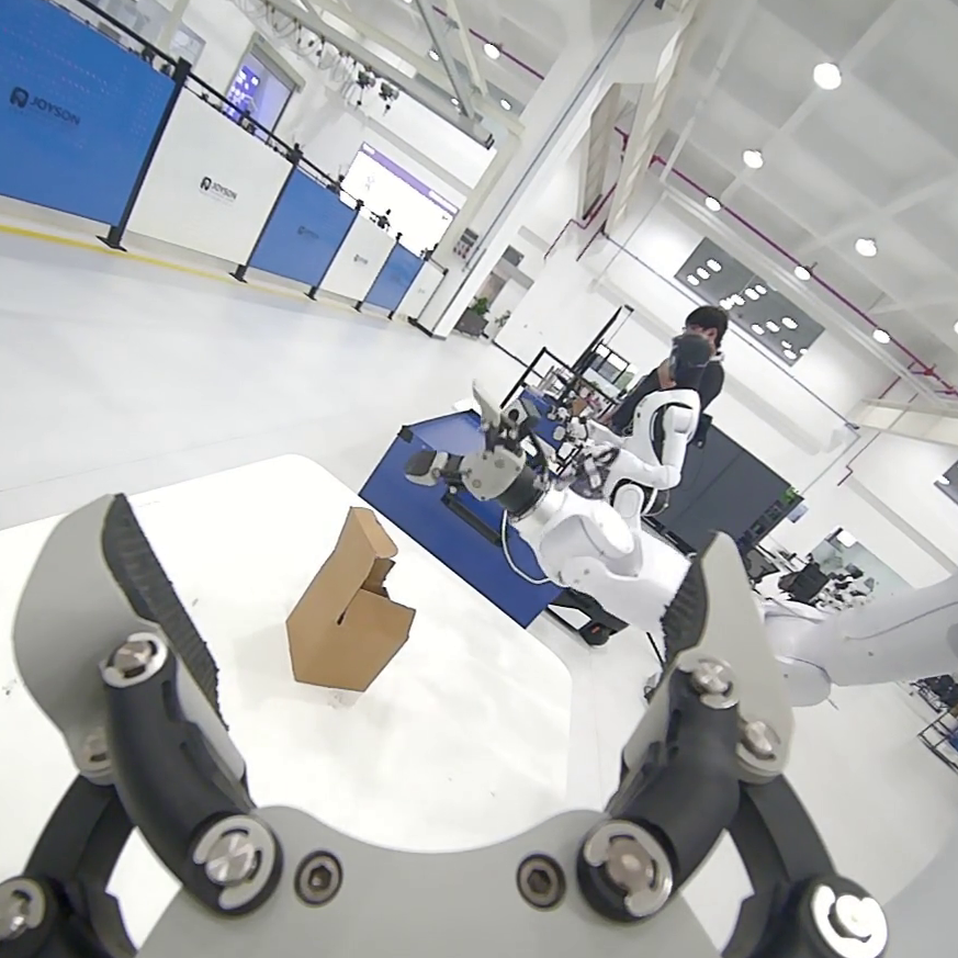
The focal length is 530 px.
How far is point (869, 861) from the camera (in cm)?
276.7
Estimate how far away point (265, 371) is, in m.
3.170
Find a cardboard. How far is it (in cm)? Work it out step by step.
Location: (345, 628)
Endpoints: (312, 582), (407, 637)
Apparent span = √((407 − 312)² + (637 − 582)²) = 110 px
Physical span ≈ 10.8 cm
Distance from the camera = focal length × physical span / apparent span = 530 × 10.8 / 110 = 52.0 cm
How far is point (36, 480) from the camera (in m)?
1.449
